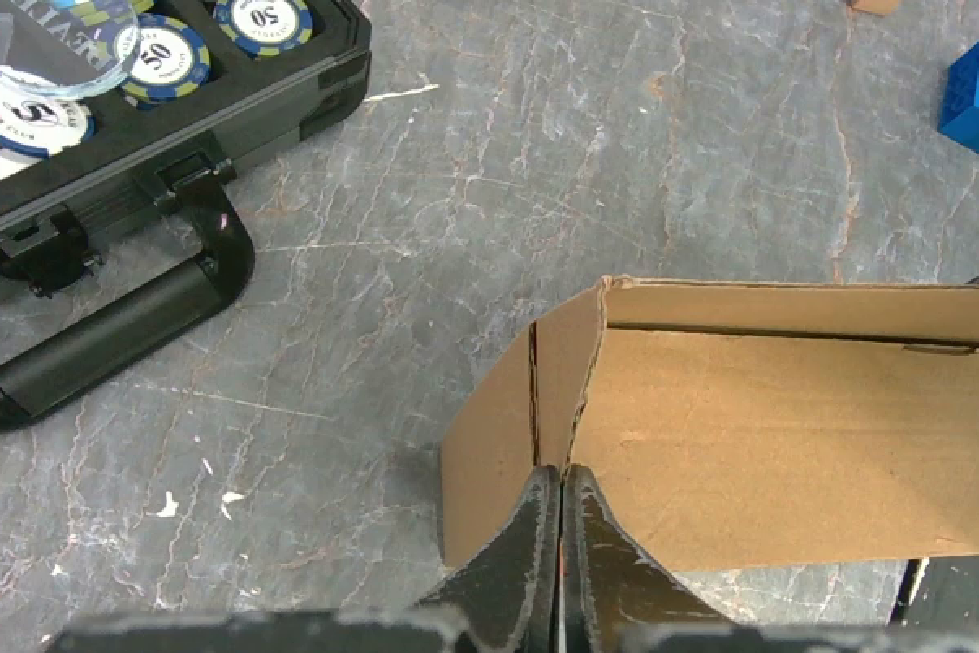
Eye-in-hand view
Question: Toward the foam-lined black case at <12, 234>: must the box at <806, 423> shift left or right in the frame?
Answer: left

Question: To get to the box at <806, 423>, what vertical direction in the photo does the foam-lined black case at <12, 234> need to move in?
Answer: down

